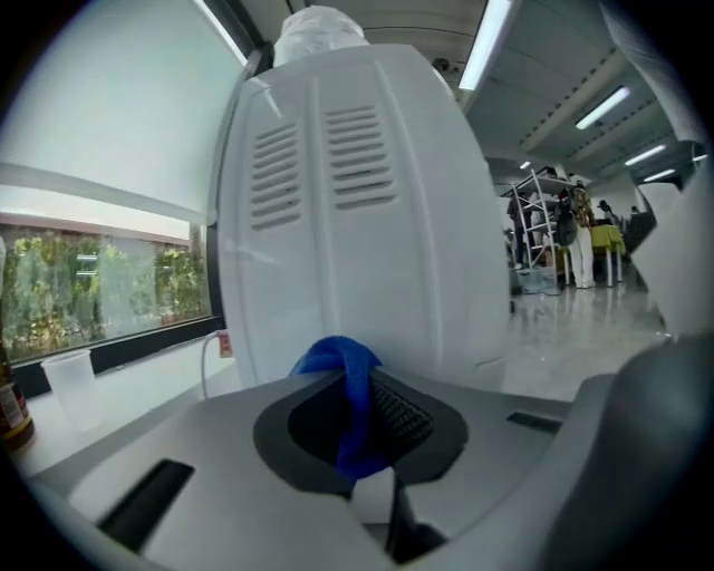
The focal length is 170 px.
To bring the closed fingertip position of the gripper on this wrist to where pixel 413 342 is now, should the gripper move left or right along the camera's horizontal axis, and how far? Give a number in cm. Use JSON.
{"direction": "right", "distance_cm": 3.7}

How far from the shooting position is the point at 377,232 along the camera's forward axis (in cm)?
12.7

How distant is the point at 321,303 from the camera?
0.133 m

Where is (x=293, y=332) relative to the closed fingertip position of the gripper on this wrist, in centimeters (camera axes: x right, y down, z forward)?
(-6.2, -1.2, 2.6)

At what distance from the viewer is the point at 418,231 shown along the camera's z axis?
0.406ft

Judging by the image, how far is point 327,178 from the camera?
0.128 metres

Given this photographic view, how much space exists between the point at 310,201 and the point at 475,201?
0.458 ft

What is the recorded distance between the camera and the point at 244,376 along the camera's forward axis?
0.468ft

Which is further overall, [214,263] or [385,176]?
[214,263]

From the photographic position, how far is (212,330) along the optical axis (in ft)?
1.407

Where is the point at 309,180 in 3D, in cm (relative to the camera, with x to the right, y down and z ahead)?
(-4.2, -9.0, 13.0)

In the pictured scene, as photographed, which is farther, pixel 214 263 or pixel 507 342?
pixel 214 263

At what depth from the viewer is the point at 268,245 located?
13.6cm

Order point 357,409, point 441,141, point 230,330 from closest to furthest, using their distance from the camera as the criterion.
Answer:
point 357,409, point 441,141, point 230,330

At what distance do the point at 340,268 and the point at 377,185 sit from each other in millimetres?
74

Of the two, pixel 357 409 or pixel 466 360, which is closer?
pixel 357 409

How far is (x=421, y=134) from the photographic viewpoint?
0.117 metres

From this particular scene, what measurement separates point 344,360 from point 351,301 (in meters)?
0.047

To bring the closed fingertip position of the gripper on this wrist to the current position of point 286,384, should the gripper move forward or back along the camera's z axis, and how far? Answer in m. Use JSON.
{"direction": "back", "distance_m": 0.033}

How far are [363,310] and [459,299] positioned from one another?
0.254 feet

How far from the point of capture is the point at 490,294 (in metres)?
0.120

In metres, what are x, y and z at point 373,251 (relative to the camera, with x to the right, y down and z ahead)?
(0.012, -0.025, 0.128)

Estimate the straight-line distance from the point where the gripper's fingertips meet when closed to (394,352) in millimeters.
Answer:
29

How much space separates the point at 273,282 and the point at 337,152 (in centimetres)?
12.8

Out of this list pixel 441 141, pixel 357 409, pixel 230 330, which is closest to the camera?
pixel 357 409

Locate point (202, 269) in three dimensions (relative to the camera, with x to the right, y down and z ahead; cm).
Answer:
(-58.0, -5.5, 49.8)

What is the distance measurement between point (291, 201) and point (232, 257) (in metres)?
0.079
